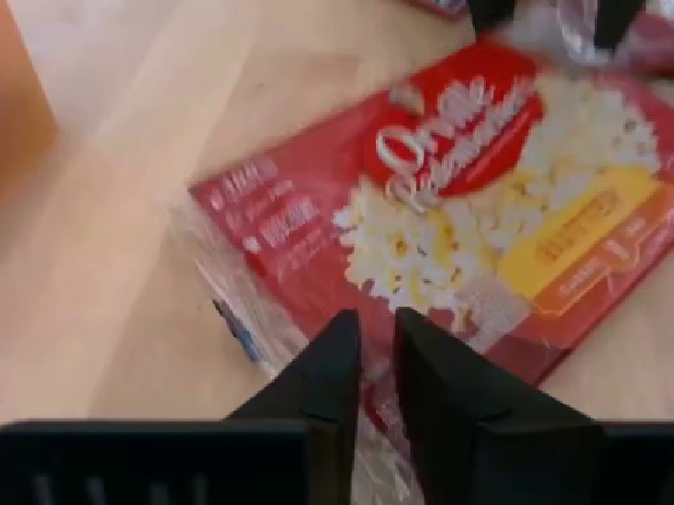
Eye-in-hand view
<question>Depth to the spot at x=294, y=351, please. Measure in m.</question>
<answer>Approximately 0.109 m.</answer>
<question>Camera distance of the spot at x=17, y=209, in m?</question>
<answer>Approximately 0.148 m.</answer>
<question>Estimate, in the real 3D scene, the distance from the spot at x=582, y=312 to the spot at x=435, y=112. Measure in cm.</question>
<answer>Approximately 7.8 cm.</answer>
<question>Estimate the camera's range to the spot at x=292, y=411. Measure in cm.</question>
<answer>Approximately 6.1 cm.</answer>
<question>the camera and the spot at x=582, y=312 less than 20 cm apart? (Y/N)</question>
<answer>Y.</answer>
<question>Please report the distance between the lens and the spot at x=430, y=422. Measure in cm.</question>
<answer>Approximately 7.7 cm.</answer>
